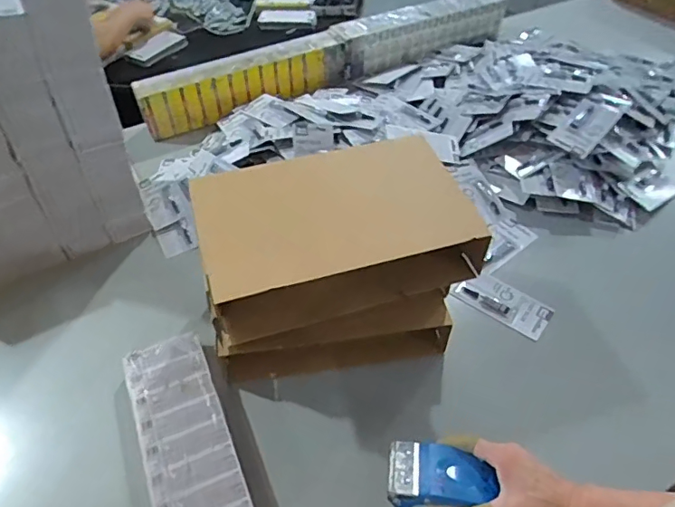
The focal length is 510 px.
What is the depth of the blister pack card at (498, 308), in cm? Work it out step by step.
Opposite edges: (456, 284), (543, 332)
Actual size: about 17.0 cm
Apparent size = sqrt((543 - 456)^2 + (332 - 284)^2) = 99 px
Distance from the camera = focal length * actual size / apparent size = 510 * 17.0 / 99 = 87.6 cm
